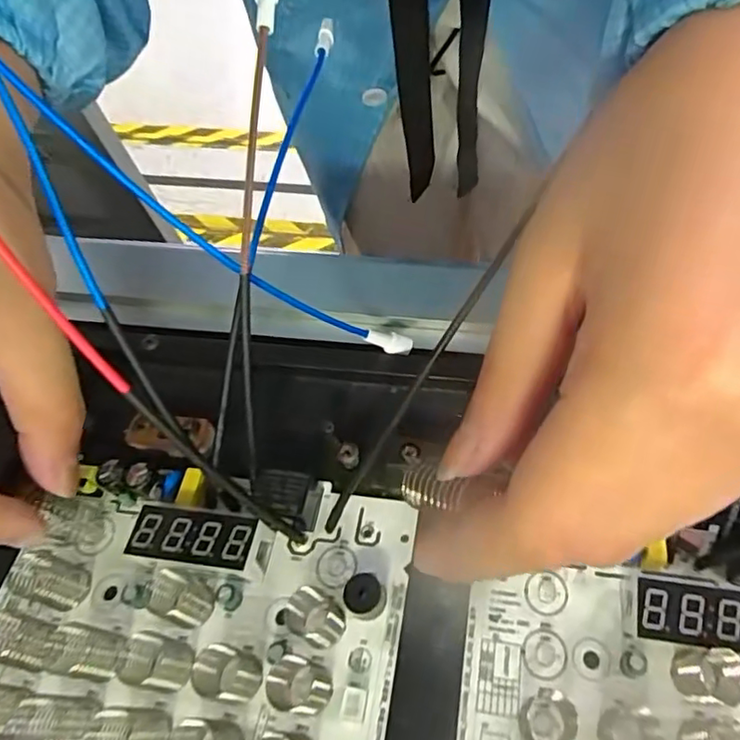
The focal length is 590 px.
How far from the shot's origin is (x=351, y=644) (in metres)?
0.194

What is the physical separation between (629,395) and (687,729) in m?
0.137

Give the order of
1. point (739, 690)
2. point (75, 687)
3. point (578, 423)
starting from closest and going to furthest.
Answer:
point (578, 423), point (739, 690), point (75, 687)

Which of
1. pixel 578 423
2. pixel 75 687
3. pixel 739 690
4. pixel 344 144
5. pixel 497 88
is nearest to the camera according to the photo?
pixel 578 423

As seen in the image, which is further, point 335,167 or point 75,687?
point 335,167

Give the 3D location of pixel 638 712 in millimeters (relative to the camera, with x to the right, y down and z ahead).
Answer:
(79, 99, 172)

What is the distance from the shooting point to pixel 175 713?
0.193 meters

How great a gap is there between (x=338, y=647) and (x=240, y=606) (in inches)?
1.41

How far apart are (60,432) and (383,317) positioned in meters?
0.121

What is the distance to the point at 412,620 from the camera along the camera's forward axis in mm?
195

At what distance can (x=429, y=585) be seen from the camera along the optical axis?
0.653 ft

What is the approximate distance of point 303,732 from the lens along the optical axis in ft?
0.608

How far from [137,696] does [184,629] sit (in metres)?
0.020

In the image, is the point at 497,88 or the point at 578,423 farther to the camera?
the point at 497,88

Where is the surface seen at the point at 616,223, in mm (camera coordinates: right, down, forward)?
(45, -27, 98)

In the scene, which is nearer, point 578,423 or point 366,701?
point 578,423

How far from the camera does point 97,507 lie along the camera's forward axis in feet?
0.763

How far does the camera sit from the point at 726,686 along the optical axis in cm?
17.0

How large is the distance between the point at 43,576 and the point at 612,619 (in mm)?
190

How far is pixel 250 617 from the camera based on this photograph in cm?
20.4

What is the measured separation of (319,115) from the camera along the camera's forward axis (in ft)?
1.610

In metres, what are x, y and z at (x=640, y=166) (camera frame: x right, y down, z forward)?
(0.049, -0.037, 0.097)

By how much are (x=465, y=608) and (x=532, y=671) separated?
0.026 meters
